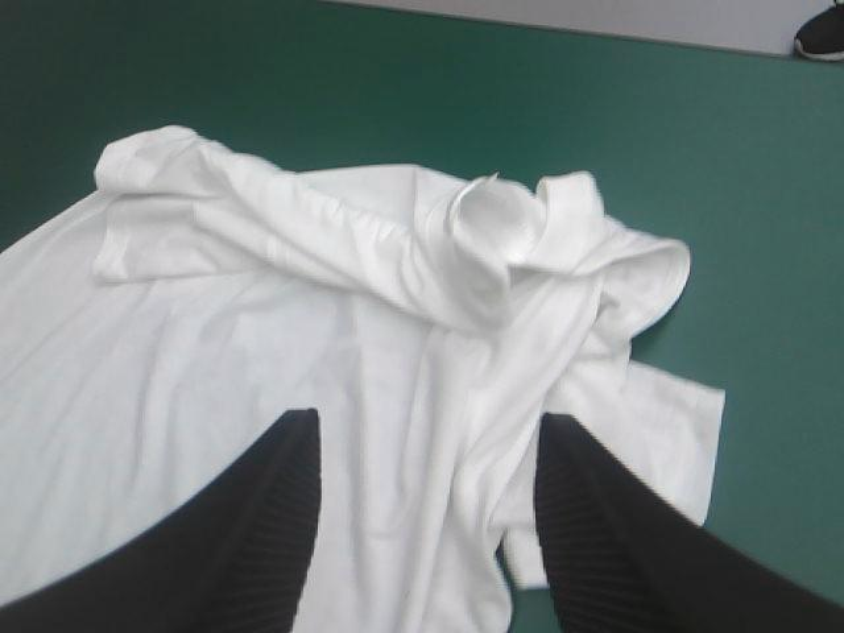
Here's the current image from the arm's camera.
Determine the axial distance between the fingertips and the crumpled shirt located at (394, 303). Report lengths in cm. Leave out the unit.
30.1
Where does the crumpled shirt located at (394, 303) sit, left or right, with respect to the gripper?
left
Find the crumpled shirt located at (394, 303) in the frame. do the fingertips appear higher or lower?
lower
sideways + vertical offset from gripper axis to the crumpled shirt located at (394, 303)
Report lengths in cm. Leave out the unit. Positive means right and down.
-2.0, 9.2
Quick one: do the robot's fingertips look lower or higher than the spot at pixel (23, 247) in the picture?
lower
